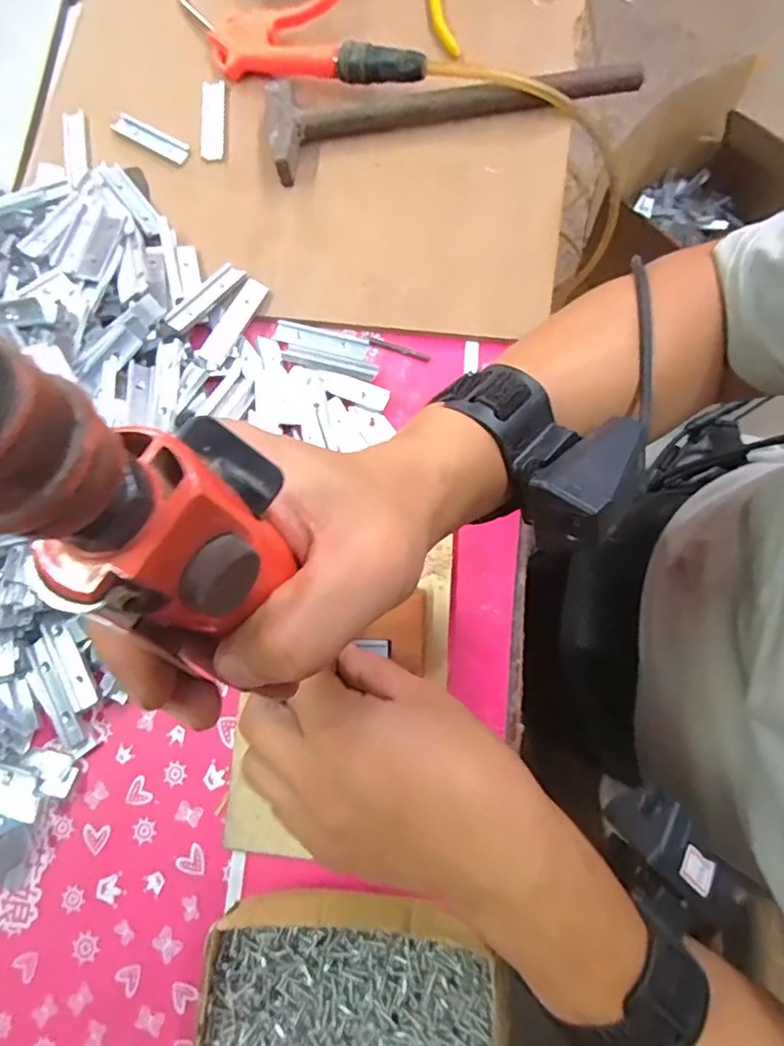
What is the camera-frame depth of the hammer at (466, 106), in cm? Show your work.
Edge pixels: (265, 101), (643, 84)
Actual span across the view ≈ 32.5 cm
Apparent span = √((643 - 265)² + (101 - 84)²) = 378 px
Focal length ≈ 550 px
Distance from the camera = focal length · actual span / apparent span = 550 · 32.5 / 378 = 47.3 cm
